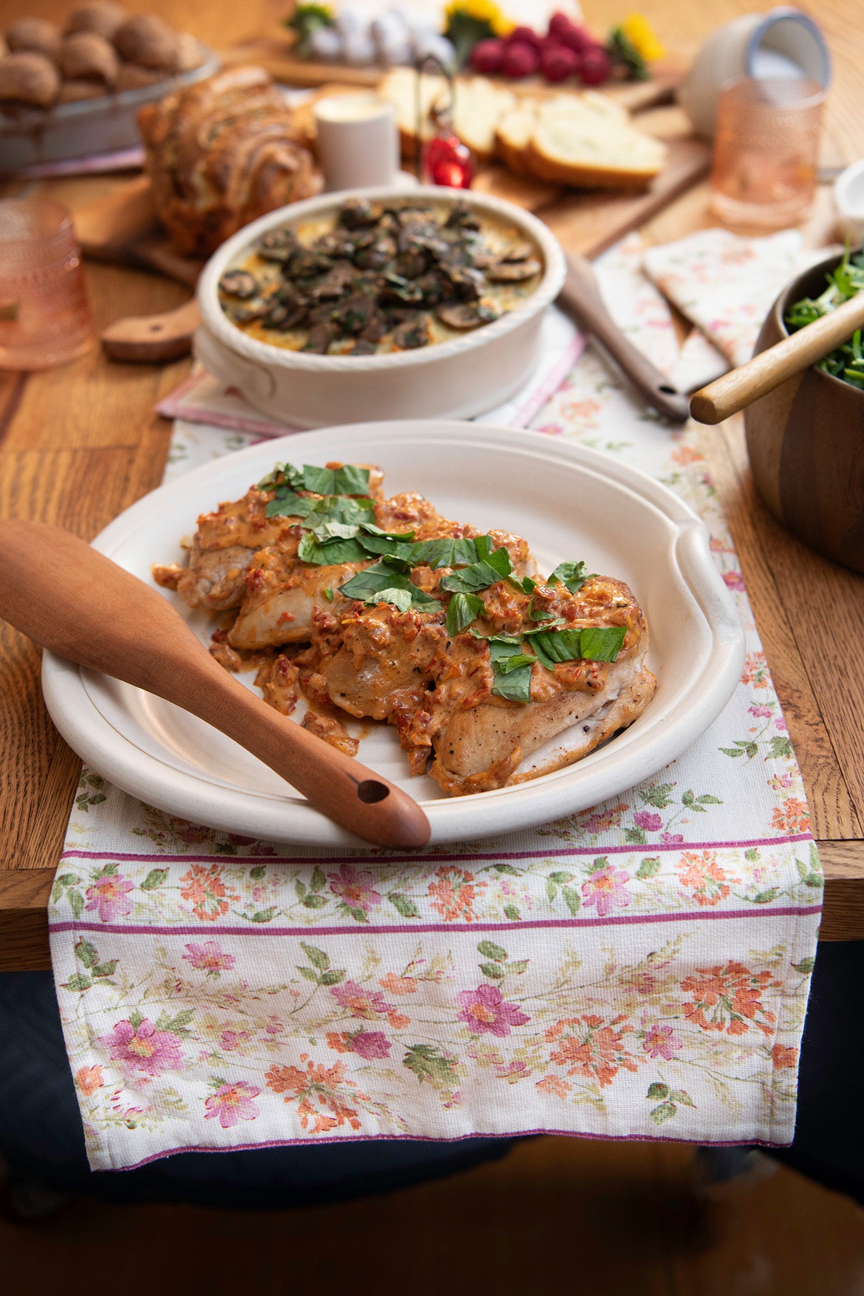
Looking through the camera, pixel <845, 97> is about 1.484 m away.
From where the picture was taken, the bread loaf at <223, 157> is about 1.186 m away.
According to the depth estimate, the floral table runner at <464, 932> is 0.683 m from the camera.
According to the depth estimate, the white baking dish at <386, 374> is 0.940 m from the camera.
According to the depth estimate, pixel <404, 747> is 0.732 m from the camera.
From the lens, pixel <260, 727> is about 0.684 m away.
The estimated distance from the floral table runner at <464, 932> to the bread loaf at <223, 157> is 0.758 m.
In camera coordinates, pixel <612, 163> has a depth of 1.283 m.
